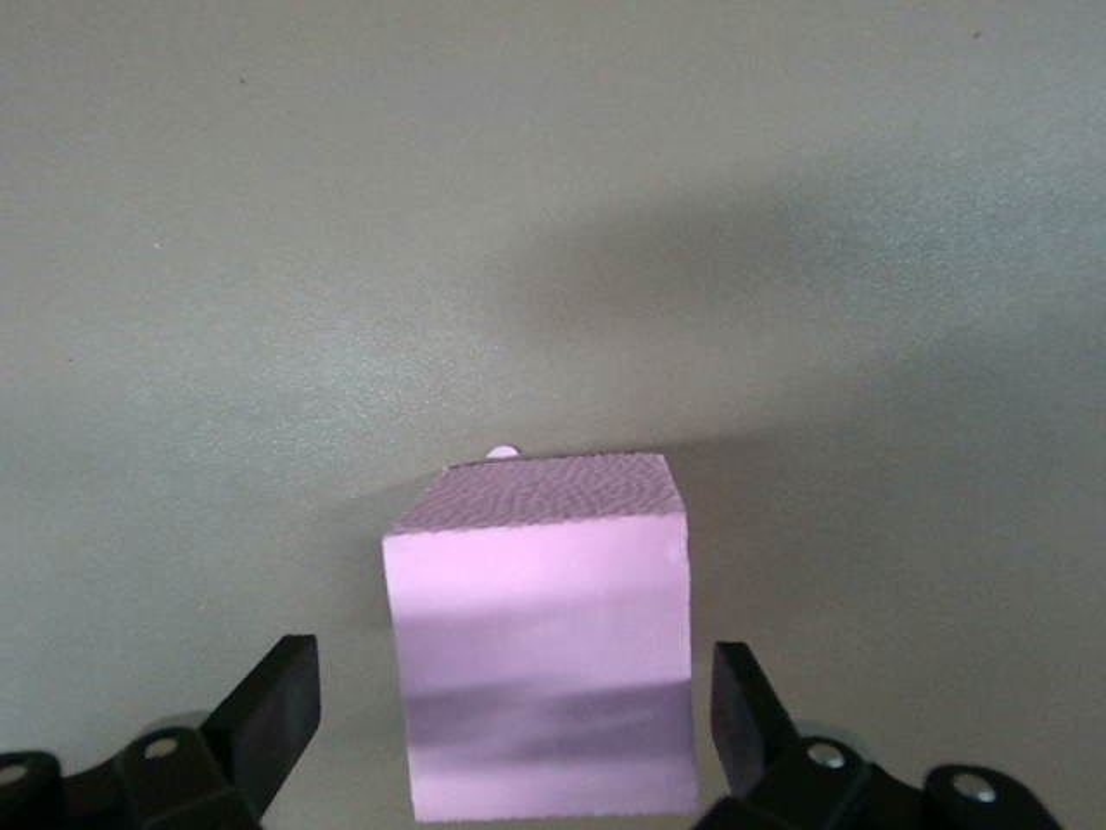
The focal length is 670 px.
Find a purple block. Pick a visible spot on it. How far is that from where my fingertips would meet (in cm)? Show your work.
Where the fingertips would meet: at (516, 676), depth ~ 16.4 cm
Purple block: at (540, 588), depth ~ 13.1 cm
Ahead = object depth - fingertip depth = 13.1 - 16.4 = -3.3 cm
Right of the fingertips ~ 0.7 cm
Down from the fingertips ~ -3.0 cm
Straight-line distance = sqrt(ahead**2 + right**2 + down**2) = sqrt((-3.3)**2 + 0.7**2 + (-3.0)**2) = 4.5 cm
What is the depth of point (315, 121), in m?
0.18
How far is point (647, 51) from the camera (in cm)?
17.3
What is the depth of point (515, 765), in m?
0.14
